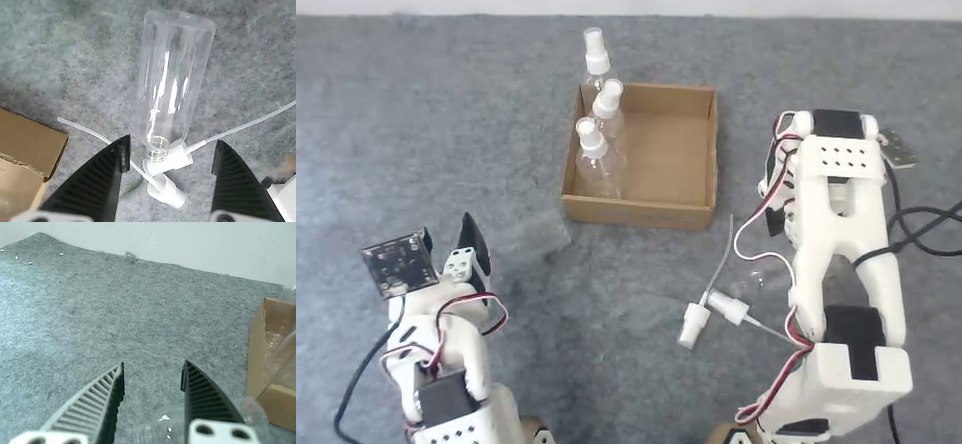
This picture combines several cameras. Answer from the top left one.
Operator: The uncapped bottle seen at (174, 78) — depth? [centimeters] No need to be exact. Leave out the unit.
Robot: 18
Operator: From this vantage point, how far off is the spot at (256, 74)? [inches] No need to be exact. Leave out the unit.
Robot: 7
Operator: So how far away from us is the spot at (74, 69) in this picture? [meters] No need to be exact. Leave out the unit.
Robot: 0.18
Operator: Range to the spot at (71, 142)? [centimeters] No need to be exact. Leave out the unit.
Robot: 21
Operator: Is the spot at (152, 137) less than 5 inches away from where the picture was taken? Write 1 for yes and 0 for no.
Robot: 0
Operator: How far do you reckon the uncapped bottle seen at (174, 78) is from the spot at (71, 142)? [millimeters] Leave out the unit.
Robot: 109
